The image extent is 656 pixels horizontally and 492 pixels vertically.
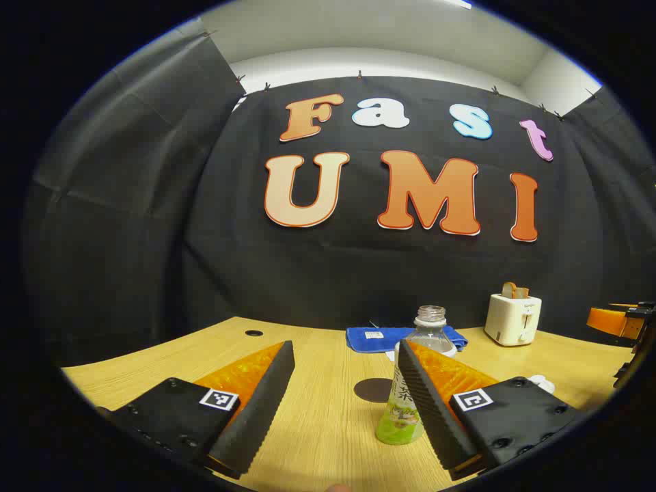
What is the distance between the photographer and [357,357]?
42.1cm

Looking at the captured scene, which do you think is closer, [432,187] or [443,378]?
[443,378]

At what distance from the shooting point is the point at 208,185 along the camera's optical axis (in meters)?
0.729

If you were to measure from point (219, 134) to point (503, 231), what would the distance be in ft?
4.100

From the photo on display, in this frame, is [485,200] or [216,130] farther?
[216,130]

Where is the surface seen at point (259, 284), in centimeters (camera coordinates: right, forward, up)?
(-21.9, 65.9, -13.7)

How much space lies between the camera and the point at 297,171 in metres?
0.686

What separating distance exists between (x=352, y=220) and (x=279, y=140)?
0.462 metres

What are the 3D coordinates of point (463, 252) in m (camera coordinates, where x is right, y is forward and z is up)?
(0.419, 0.585, -0.021)

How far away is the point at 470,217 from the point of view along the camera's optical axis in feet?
1.908

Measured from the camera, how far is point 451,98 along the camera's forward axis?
629 millimetres

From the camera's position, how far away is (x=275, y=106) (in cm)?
76.3

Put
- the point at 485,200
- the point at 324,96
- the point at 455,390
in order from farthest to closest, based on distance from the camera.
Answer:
the point at 324,96 > the point at 485,200 > the point at 455,390

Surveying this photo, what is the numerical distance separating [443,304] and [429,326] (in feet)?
1.695

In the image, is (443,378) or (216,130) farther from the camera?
(216,130)

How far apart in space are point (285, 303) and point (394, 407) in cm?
52.9

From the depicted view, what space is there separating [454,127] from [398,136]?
0.813 ft

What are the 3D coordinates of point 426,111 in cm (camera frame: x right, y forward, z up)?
(37.1, 63.9, 60.3)

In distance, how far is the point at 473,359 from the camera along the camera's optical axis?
0.347 metres

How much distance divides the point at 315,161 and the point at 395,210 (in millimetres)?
320

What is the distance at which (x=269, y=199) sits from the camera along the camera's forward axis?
0.683 meters

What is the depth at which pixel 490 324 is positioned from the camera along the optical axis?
19.23 inches

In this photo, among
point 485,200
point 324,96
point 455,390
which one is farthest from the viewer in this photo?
point 324,96
